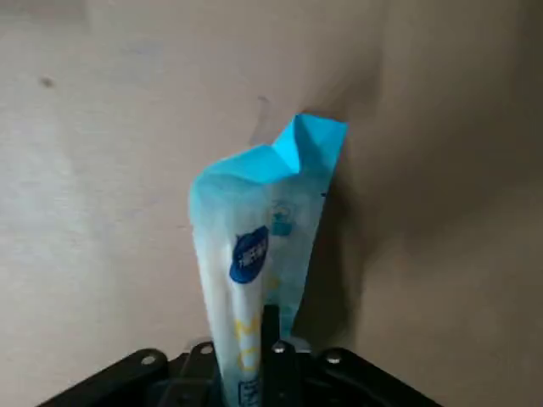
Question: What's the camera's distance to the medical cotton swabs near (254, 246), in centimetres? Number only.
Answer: 9.6

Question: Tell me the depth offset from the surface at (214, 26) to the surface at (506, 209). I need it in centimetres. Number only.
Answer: 2.9

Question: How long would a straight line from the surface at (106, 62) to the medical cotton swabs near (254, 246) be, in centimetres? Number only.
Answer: 9.5

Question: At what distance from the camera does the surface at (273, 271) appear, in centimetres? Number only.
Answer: 14.2

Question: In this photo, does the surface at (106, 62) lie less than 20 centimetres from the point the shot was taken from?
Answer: yes

